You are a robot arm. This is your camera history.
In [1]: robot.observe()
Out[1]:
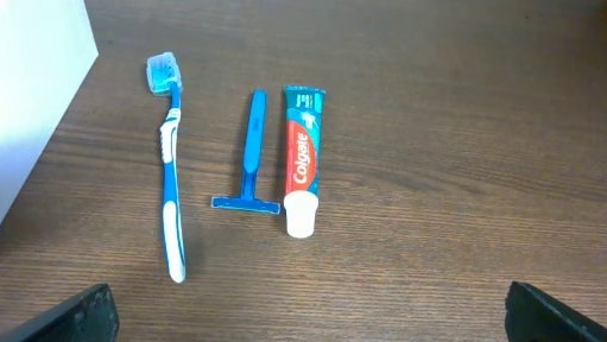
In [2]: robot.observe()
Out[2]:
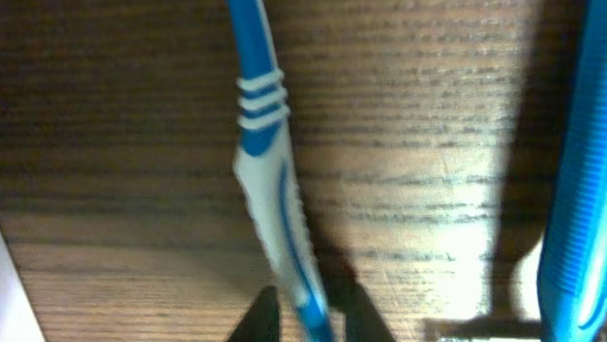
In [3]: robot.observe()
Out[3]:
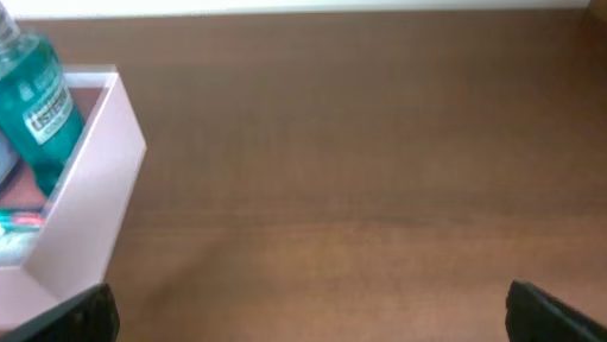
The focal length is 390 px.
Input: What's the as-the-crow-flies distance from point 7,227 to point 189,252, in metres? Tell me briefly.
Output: That's roughly 0.147m.
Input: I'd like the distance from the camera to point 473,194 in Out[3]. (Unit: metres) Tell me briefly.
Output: Roughly 0.378m.
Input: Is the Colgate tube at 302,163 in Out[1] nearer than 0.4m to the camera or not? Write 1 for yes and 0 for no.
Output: 1
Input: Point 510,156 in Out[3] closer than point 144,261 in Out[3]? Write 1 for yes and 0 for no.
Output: 0
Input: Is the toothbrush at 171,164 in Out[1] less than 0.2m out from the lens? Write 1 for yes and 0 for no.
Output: 0
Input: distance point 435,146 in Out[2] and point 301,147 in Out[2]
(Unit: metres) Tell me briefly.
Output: Straight line: 0.029m.
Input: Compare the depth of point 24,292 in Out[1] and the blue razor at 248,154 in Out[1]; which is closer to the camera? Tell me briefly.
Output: Point 24,292 in Out[1] sits closer.
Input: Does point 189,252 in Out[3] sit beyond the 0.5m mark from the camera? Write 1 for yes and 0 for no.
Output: 0
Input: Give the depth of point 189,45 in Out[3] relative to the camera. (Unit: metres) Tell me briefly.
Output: The camera is 0.549m from point 189,45 in Out[3].
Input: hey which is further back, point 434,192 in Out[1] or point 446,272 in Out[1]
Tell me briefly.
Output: Point 434,192 in Out[1], I'd say.
